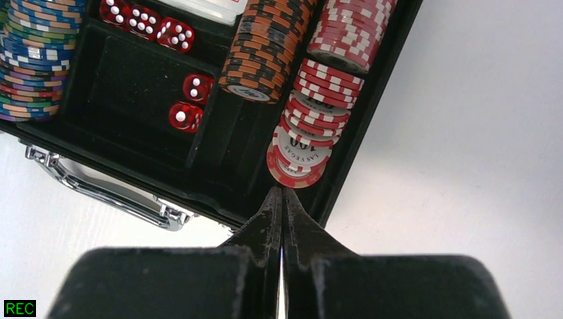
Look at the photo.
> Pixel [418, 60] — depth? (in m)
Pixel [418, 60] sits 0.203 m from the camera.
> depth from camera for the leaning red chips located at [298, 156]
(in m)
The range from the camera to the leaning red chips located at [298, 156] is 0.185 m.
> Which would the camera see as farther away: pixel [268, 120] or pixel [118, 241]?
In terms of distance to the camera, between pixel [268, 120] and pixel [118, 241] the larger belongs to pixel [118, 241].
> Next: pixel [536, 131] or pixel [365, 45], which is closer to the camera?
Between pixel [536, 131] and pixel [365, 45], the lens is nearest to pixel [365, 45].
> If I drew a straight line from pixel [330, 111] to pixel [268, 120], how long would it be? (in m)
The Euclidean distance from pixel [330, 111] to pixel [268, 120] measures 0.047 m.
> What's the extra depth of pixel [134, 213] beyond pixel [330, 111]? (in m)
From the camera, pixel [134, 213] is more distant than pixel [330, 111] by 0.053 m.
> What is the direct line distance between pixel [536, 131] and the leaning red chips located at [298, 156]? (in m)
As the crow flies, pixel [536, 131] to the leaning red chips located at [298, 156] is 0.169 m.
